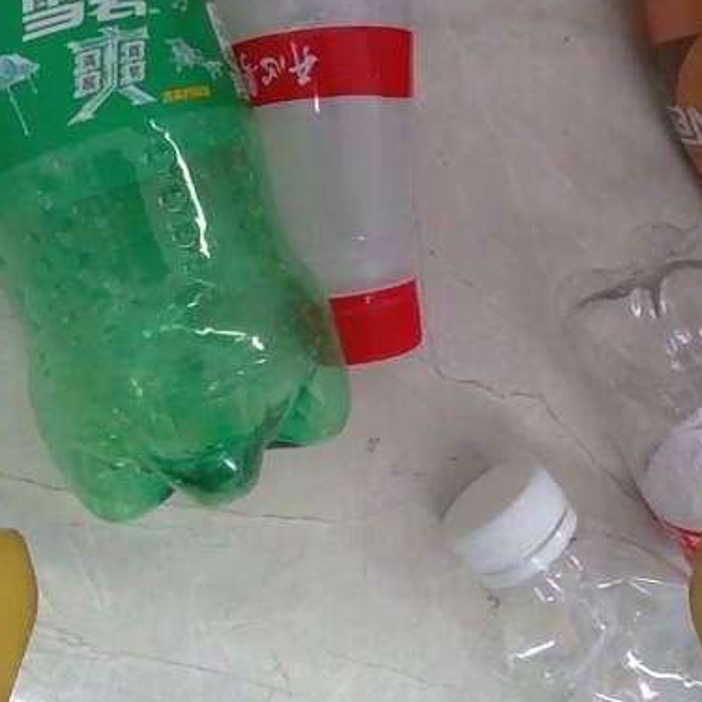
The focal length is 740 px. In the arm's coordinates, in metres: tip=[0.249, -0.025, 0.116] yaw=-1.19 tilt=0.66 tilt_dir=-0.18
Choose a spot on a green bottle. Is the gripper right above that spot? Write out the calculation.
Green bottle: at (124, 251)
Spot straight below the gripper: (258, 498)
Offset right in the image ≈ -0.026 m
Offset up in the image ≈ 0.045 m
Image right, in the arm's axes = (cos(yaw), sin(yaw)) = (cos(-1.19), sin(-1.19)) = (0.372, -0.928)
Image up, in the arm's axes = (-sin(yaw), cos(yaw)) = (0.928, 0.372)
Move = offset right * image right + offset up * image up = -0.026 * (0.372, -0.928) + 0.045 * (0.928, 0.372) = (0.032, 0.041) m
Goal = tip + move = (0.249, -0.025) + (0.032, 0.041) = (0.281, 0.016) m
Length of the move = sqrt(0.032^2 + 0.041^2) = 0.052 m
Lined up (within 0.02 m)? 0.052 >= 0.02, so no
